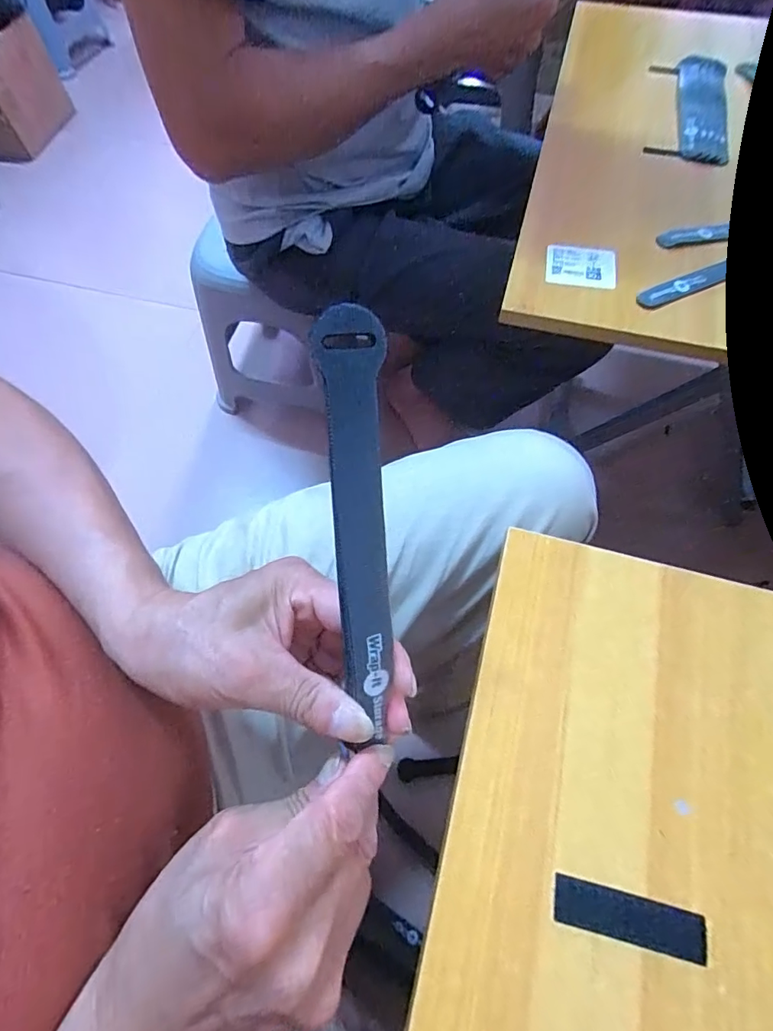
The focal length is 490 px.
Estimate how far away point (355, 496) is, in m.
0.20
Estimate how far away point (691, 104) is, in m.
0.54
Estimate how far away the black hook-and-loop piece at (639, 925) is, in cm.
23.2
